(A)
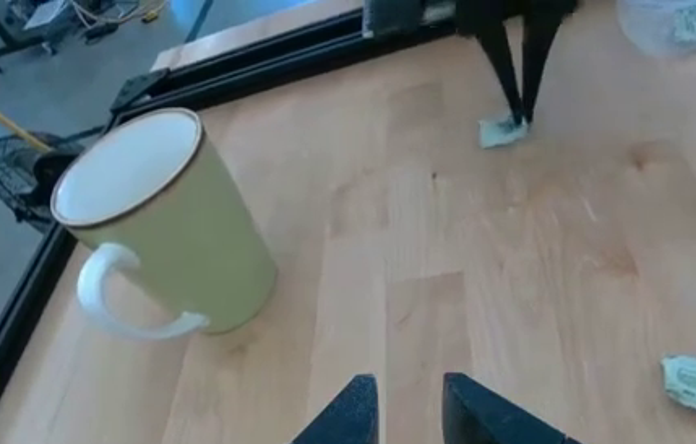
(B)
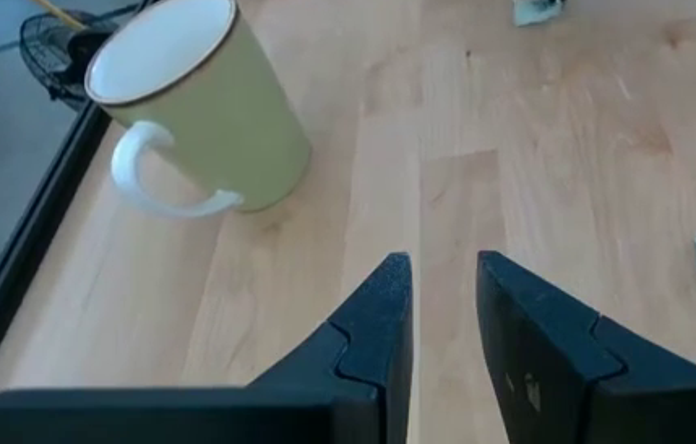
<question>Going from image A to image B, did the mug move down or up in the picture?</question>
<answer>up</answer>
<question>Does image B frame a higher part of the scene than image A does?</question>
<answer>no</answer>
